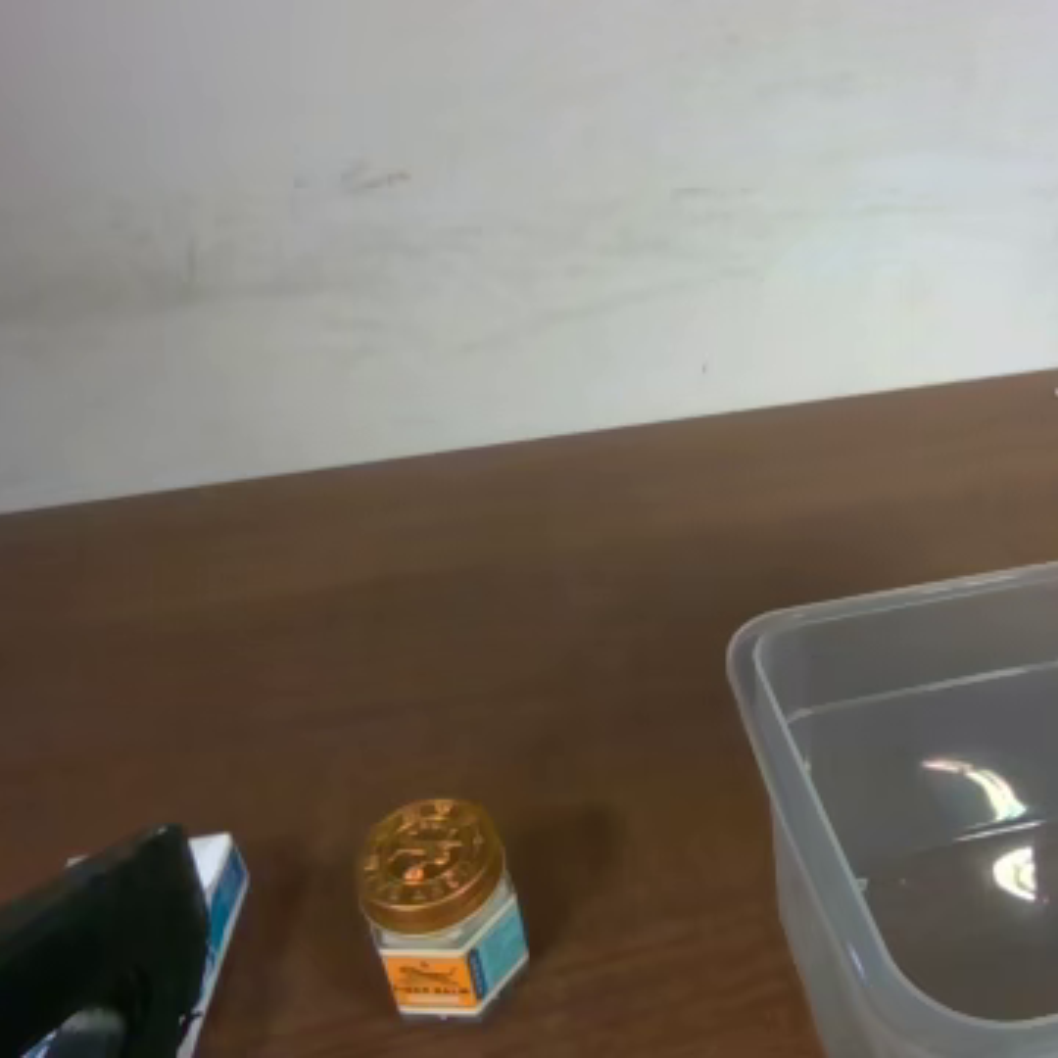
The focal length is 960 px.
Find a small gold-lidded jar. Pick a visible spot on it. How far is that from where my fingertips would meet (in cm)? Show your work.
Where the fingertips would meet: at (664, 869), depth: about 9.5 cm
Small gold-lidded jar: at (439, 897), depth: about 24.6 cm
Forward = object depth - fingertip depth = 24.6 - 9.5 = 15.1 cm
Right of the fingertips: about -6.0 cm
Down from the fingertips: about 6.1 cm
Straight-line distance = sqrt(forward^2 + right^2 + down^2) = sqrt(15.1^2 + (-6.0)^2 + 6.1^2) = 17.4 cm
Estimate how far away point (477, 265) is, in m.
0.569
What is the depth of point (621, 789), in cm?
34.4
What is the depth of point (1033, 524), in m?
0.491
